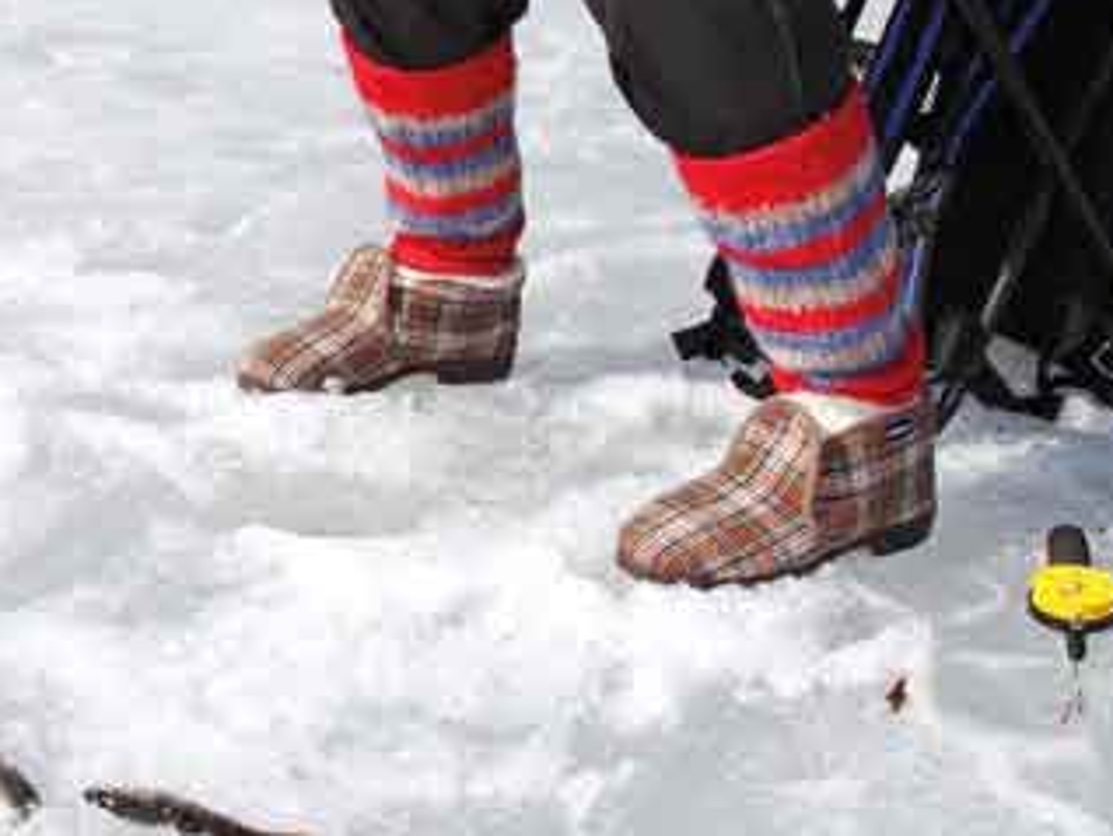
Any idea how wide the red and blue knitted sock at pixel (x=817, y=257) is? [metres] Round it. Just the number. 0.1
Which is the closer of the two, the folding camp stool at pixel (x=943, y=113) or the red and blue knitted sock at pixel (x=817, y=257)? red and blue knitted sock
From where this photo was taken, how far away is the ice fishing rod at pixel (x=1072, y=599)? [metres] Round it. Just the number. 2.0
